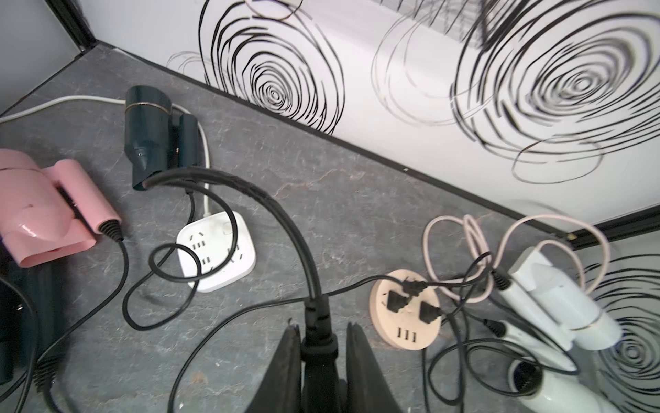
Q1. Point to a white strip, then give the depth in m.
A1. [214, 250], 0.338 m

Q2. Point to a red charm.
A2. no red charm in this image

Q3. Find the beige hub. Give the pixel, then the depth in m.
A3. [405, 310], 0.356 m

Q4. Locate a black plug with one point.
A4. [316, 310]

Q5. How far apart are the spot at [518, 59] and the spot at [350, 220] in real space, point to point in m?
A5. 0.335

